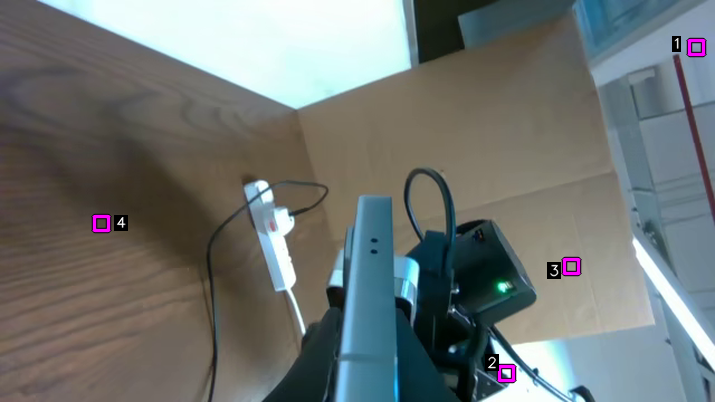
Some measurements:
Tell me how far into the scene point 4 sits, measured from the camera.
362 mm.
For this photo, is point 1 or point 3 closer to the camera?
Point 3.
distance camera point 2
314 mm.
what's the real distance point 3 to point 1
2863 mm.
